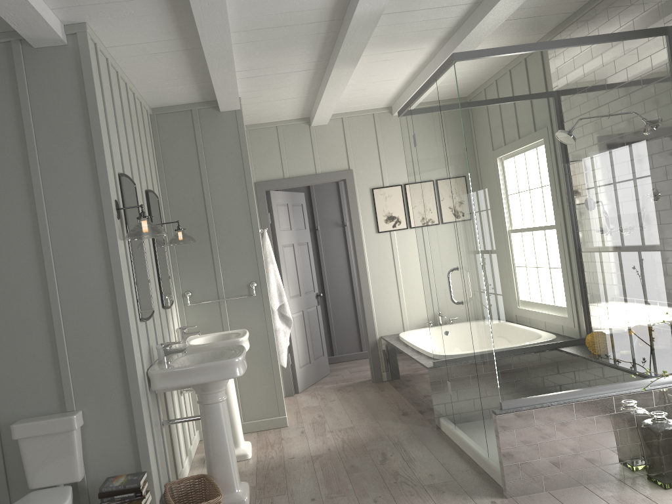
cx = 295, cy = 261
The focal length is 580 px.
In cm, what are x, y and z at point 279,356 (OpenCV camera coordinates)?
(-13, 82, 497)

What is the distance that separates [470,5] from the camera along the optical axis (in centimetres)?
354

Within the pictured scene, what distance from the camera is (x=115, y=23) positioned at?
10.1 feet

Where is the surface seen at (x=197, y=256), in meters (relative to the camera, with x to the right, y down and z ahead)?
(-0.82, -0.04, 4.83)

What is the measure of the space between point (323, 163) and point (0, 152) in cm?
345

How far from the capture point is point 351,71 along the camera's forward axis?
13.8ft

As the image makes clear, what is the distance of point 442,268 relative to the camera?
12.3 ft

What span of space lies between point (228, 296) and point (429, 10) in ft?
8.67

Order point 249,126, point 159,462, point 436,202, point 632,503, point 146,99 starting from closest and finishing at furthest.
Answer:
point 632,503, point 159,462, point 436,202, point 146,99, point 249,126

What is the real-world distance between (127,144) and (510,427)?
2.80m

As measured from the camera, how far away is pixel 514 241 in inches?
121

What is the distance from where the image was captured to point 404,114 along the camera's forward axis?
4.12 metres

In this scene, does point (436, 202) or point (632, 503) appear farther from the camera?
point (436, 202)

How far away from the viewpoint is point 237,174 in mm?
4845

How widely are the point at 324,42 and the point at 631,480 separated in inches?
123

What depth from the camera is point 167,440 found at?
3.61m

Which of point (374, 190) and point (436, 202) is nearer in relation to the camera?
point (436, 202)

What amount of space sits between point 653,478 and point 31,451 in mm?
3176

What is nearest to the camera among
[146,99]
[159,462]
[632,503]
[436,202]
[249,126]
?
[632,503]

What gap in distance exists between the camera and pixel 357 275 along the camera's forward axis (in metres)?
5.96

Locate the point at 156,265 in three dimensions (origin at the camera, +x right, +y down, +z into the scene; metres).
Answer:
(-0.98, 0.03, 4.10)

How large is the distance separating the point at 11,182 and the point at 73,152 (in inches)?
14.0
